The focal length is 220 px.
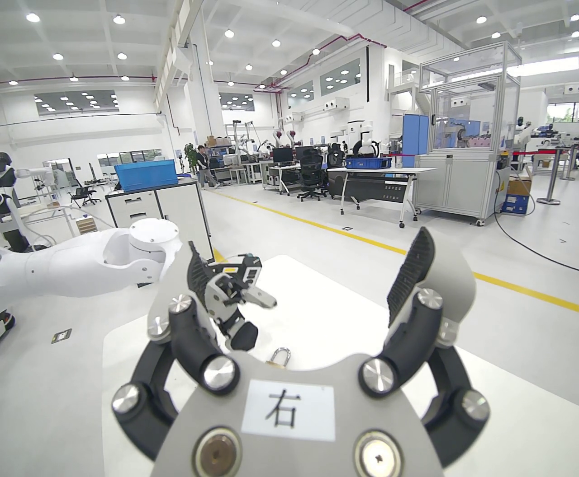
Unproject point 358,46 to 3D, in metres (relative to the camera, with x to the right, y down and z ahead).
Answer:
(1.865, -5.281, 5.903)

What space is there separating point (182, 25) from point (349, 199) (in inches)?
189.35

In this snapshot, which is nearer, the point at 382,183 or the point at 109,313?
the point at 109,313

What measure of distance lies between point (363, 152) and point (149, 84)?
6.893 meters

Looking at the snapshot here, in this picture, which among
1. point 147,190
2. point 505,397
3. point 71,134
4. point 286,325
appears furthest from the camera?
point 71,134

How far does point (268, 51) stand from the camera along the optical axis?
5980 millimetres

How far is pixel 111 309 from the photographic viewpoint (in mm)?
1811

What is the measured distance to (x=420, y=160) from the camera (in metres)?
3.023

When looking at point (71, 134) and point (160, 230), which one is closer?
point (160, 230)

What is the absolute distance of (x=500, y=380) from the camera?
0.333m

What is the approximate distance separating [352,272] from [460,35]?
677.9 centimetres

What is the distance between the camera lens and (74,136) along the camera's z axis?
5334 millimetres

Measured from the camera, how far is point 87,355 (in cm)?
135.9

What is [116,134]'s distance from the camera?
5.860 metres

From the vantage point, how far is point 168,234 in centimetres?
36.6

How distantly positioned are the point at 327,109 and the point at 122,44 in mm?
5671

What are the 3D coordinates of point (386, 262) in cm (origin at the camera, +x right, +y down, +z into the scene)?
(89.4, 32.4, 205.9)

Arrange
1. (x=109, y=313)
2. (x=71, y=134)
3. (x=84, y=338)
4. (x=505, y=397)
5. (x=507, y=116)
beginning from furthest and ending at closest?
(x=71, y=134) > (x=507, y=116) > (x=109, y=313) > (x=84, y=338) > (x=505, y=397)

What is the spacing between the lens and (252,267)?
43.5 cm

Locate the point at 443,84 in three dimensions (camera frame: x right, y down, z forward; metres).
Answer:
(1.921, -1.862, 2.612)

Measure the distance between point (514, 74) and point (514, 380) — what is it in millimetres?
3786

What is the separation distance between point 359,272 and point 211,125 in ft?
17.310

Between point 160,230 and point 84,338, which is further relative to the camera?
point 84,338
